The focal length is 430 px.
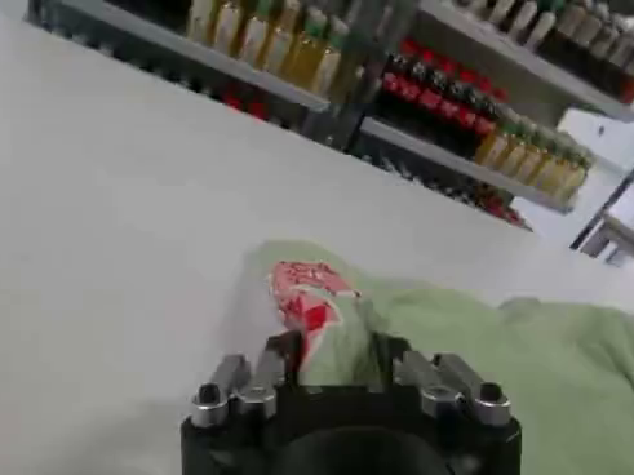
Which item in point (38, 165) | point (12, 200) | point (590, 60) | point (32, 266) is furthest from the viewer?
point (590, 60)

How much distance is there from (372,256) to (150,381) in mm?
224

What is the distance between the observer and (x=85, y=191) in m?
0.26

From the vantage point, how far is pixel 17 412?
14.4cm

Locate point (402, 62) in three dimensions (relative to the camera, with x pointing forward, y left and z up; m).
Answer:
(1.244, -0.247, 0.508)

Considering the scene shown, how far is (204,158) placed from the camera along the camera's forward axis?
1.234ft

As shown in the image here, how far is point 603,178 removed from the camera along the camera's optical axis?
2.29 meters

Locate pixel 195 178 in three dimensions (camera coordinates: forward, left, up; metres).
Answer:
(0.337, 0.096, 0.046)

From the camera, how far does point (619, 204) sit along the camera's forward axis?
2.41 metres

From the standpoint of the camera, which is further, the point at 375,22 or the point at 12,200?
the point at 375,22

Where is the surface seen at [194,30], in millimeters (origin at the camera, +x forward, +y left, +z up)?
(1117, 323, 544)

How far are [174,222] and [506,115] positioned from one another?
136.2cm

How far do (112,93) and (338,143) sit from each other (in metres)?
0.88

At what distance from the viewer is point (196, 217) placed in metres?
0.29

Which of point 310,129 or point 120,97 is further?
point 310,129

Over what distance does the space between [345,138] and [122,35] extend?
74.7 centimetres

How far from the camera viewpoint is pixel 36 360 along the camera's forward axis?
159 millimetres

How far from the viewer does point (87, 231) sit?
9.06 inches

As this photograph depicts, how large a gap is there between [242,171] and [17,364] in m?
0.26

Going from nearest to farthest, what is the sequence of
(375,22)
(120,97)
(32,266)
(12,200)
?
(32,266) < (12,200) < (120,97) < (375,22)

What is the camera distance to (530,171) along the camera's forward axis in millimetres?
1466

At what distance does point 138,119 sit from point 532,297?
0.43 meters

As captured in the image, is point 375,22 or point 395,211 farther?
point 375,22
